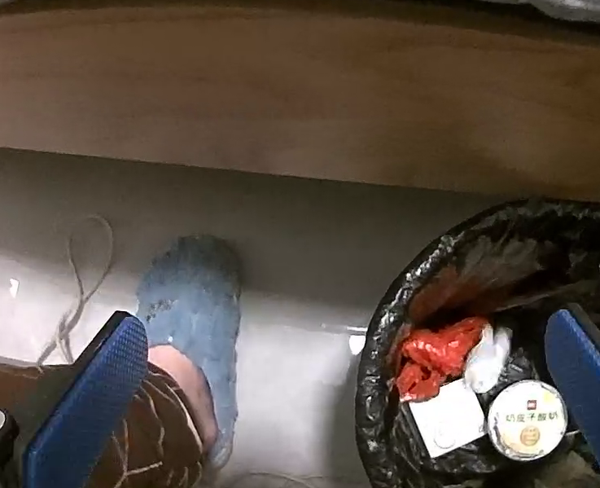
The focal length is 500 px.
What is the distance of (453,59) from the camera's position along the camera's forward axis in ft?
0.679

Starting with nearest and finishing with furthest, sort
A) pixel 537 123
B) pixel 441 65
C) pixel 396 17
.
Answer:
pixel 396 17 → pixel 441 65 → pixel 537 123

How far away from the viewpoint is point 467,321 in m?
0.507

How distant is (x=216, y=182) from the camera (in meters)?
0.630

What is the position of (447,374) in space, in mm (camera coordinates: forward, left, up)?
(502, -152, -140)

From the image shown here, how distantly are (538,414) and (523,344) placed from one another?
3.20 inches

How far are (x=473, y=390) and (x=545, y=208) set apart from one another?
0.250 meters

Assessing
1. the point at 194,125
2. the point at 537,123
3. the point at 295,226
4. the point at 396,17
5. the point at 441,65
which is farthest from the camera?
the point at 295,226

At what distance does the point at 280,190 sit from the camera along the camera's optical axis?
62.3 centimetres

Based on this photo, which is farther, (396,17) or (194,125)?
(194,125)

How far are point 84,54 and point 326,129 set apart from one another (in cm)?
14.6

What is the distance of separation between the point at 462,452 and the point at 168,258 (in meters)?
0.389

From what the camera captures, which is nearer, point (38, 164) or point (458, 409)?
point (458, 409)

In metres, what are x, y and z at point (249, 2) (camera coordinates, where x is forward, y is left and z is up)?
(0.194, 0.023, 0.101)

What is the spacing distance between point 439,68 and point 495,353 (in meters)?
0.375

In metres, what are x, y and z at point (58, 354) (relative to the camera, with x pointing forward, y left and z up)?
(0.578, 0.308, -0.147)

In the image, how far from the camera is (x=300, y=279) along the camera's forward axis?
1.947 ft

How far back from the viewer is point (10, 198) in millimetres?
644

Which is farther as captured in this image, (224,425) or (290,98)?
(224,425)

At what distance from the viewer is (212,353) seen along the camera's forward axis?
0.502 m

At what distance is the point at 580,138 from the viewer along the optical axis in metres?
0.248

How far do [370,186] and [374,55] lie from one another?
1.342 ft

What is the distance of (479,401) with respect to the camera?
19.55 inches
